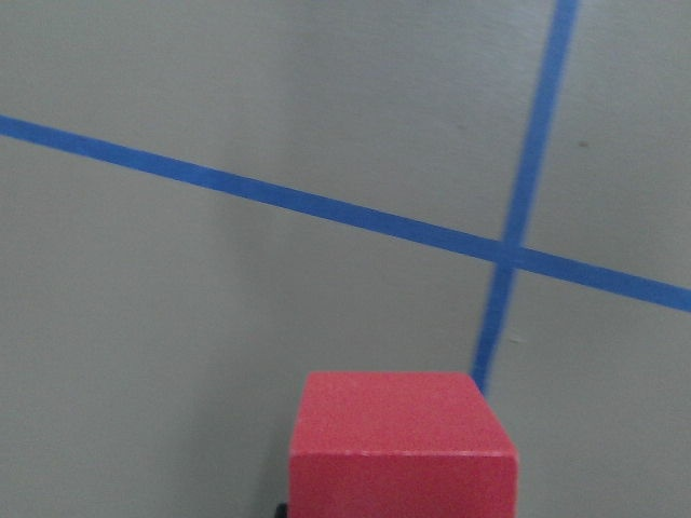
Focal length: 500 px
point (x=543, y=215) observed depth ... 9.1 in.
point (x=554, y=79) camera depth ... 9.0 in.
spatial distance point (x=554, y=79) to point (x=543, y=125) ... 0.9 in.
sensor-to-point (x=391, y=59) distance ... 9.3 in.
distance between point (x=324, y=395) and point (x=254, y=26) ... 7.4 in.
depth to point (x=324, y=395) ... 5.7 in.
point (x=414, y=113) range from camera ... 9.3 in.
